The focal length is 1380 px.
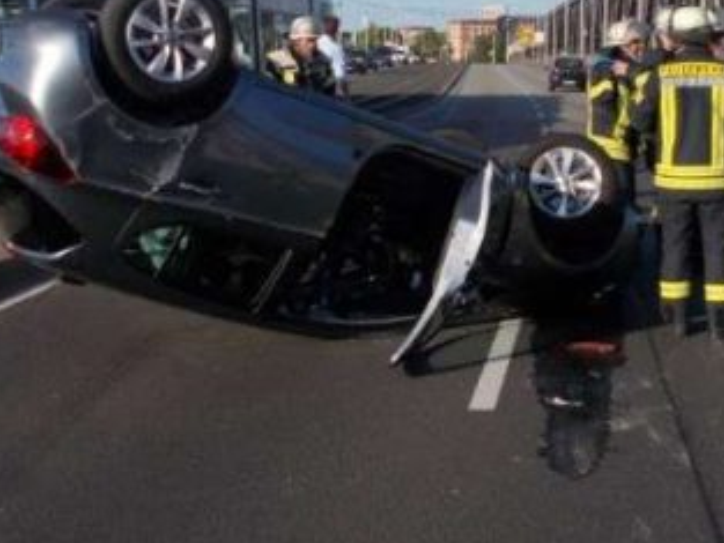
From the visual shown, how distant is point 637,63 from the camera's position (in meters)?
9.12

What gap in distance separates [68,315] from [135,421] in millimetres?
2783

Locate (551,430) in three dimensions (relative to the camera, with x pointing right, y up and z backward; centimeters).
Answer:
(82, -69, -595)

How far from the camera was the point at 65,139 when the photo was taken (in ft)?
19.0

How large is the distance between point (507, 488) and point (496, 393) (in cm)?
145

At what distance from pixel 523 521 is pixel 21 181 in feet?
8.54

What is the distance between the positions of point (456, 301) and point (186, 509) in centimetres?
221

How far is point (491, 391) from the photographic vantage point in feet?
21.9

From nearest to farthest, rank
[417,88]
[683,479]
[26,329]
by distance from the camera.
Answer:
1. [683,479]
2. [26,329]
3. [417,88]

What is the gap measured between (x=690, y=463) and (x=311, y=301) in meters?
2.16

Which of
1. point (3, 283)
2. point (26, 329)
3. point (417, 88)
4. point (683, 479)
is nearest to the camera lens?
point (683, 479)

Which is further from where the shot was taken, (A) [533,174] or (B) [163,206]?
(A) [533,174]

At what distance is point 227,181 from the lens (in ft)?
19.8

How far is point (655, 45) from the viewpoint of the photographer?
9182 mm

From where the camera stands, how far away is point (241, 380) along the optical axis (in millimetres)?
7104

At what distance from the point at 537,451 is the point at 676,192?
7.80ft

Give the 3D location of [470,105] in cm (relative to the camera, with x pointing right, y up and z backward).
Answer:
(334, 513, -4209)

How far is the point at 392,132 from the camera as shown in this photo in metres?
6.65

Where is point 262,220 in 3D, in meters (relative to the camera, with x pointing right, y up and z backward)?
(-0.43, 0.23, -6.14)

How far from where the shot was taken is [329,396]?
22.1ft

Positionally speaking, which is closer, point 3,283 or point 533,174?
point 533,174

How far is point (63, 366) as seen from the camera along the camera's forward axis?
7.53 metres

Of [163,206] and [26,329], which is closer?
[163,206]
